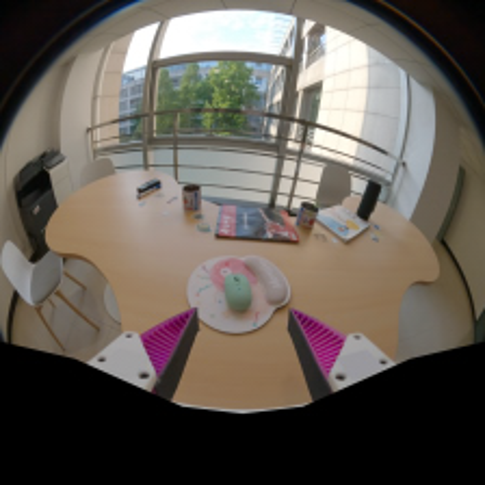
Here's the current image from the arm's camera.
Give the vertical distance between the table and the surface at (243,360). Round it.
about 0 in
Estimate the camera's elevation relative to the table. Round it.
about 15 in
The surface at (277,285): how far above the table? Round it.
about 1 in
